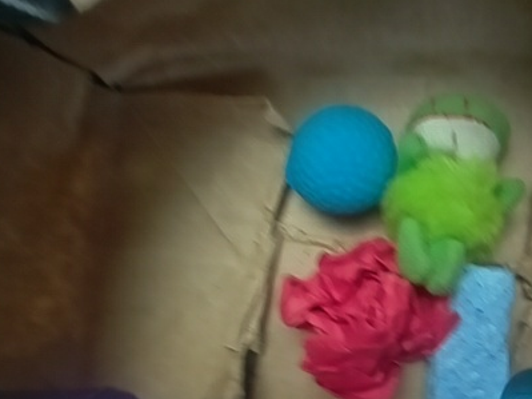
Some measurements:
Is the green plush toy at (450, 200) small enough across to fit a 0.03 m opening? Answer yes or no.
No

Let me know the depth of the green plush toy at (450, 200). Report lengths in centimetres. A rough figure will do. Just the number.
14

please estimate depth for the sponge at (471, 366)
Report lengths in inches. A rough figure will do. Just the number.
6

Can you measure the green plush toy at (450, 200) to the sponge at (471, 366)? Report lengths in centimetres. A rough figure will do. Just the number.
6

